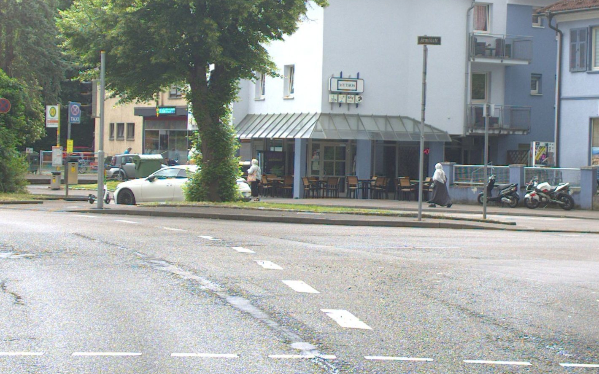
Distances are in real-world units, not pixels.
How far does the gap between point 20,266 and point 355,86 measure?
129 ft

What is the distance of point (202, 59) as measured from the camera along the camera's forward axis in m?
38.6

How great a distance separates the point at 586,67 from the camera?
177ft

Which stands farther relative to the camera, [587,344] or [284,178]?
[284,178]

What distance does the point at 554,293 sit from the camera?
16542 mm

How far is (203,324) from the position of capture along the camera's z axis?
1246 centimetres

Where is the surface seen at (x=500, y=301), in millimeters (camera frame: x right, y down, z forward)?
(2133, 1210, 15390)

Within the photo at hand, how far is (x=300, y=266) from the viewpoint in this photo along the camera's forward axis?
19160mm

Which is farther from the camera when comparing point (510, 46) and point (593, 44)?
point (510, 46)

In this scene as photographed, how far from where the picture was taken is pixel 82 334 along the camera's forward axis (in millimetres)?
11582

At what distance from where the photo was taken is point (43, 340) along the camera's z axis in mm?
11157

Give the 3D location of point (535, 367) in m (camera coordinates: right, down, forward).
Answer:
(1.70, 1.30, 10.46)

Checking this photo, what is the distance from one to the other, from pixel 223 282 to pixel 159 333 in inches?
187

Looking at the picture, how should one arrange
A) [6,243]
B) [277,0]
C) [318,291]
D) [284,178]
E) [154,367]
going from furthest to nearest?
[284,178]
[277,0]
[6,243]
[318,291]
[154,367]

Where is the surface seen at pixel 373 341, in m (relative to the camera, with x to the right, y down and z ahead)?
(0.60, 1.23, 11.59)

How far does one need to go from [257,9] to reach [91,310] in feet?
80.2

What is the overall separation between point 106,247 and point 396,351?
36.5 feet

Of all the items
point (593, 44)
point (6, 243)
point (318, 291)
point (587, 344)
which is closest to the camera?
point (587, 344)

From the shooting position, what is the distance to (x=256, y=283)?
647 inches

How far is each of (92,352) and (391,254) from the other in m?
12.2

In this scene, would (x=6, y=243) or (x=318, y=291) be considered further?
(x=6, y=243)

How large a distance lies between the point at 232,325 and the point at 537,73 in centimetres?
4984

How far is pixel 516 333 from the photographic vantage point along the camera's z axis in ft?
41.3
